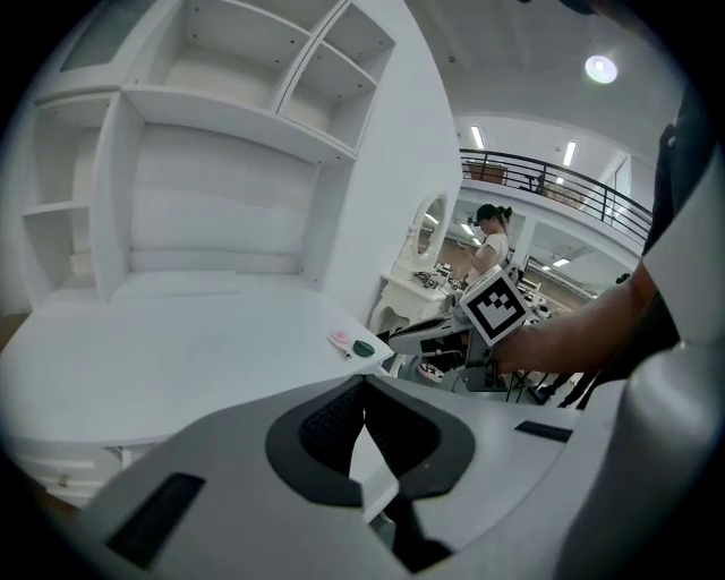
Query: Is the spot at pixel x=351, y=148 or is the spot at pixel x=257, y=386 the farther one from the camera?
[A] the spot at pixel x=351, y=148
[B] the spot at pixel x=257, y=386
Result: A
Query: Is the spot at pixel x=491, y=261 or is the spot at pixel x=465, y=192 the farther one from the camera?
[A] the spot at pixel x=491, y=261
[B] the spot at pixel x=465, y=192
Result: B
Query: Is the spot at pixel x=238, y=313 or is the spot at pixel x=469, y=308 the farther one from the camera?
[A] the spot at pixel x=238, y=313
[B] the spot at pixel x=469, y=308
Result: A
